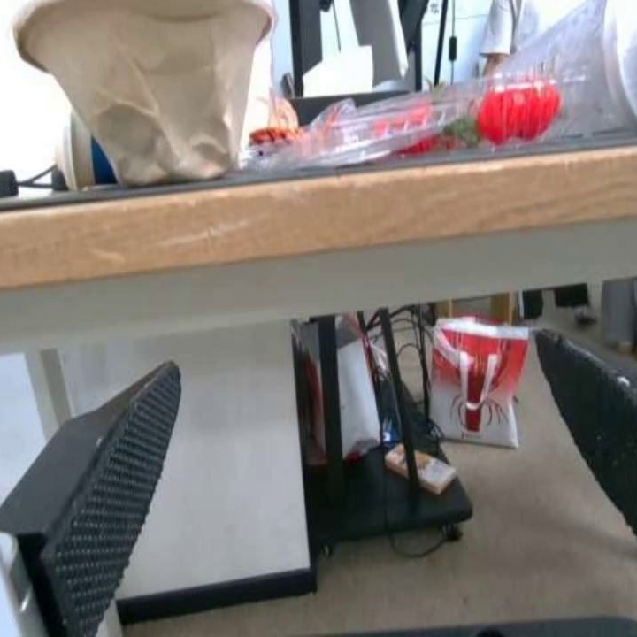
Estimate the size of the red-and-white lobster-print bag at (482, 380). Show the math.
True span ≈ 27.2 cm
Opposite edges: (431, 376), (518, 384)
Span in the image = √((518 - 431)² + (384 - 376)²) = 87 px
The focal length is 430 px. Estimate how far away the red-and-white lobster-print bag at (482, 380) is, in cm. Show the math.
Distance = focal length × true span / span in the image = 430 × 27.2 / 87 = 134.4 cm
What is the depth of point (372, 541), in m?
1.144
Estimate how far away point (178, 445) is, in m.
0.905
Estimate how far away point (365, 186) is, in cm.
17.1
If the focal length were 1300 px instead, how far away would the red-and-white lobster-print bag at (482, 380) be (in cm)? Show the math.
Distance = focal length × true span / span in the image = 1300 × 27.2 / 87 = 406.4 cm
